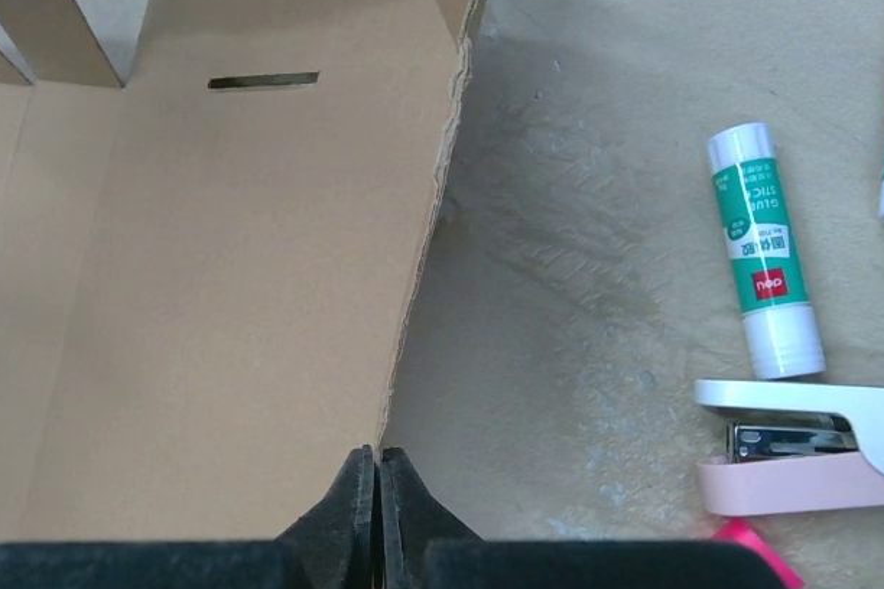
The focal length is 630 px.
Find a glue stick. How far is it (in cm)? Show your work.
Location: (760, 240)
Edges: (733, 128), (792, 375)
Size in the image = √((792 − 733)² + (375 − 128)²) = 254 px
Actual size ≈ 8.1 cm
Distance = focal length × actual size ÷ size in the image = 630 × 8.1 ÷ 254 = 20.1 cm
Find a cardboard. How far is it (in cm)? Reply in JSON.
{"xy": [93, 272], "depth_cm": 27.8}
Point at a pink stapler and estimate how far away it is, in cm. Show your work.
Location: (837, 448)
Edges: (832, 386), (832, 508)
Size in the image = 508 − 386 = 122 px
Actual size ≈ 3.5 cm
Distance = focal length × actual size ÷ size in the image = 630 × 3.5 ÷ 122 = 18.1 cm
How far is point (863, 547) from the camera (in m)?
0.194
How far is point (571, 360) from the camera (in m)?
0.226
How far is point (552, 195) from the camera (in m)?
0.234
